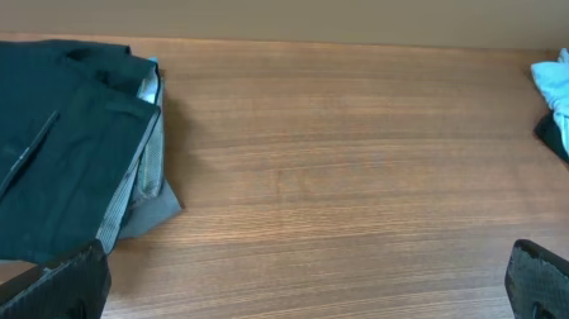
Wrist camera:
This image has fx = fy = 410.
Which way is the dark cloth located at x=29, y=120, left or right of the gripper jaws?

left

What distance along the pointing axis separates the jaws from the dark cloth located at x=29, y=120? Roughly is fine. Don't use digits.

twelve inches

